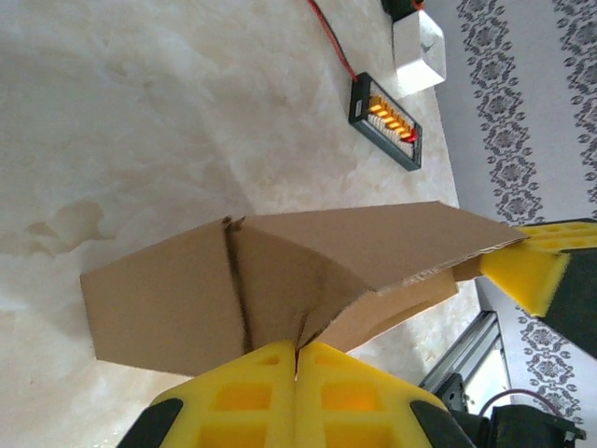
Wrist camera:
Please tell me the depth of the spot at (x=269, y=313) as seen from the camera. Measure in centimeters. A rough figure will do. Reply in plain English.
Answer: The distance from the camera to the spot at (x=269, y=313) is 12 centimeters.
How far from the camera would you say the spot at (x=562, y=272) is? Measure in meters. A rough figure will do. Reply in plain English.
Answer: The distance between the lens and the spot at (x=562, y=272) is 0.16 meters.
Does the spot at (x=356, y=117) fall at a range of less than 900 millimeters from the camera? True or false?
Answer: True
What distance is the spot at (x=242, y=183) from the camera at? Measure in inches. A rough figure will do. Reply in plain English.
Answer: Relative to the camera, the spot at (x=242, y=183) sits at a depth of 12 inches.
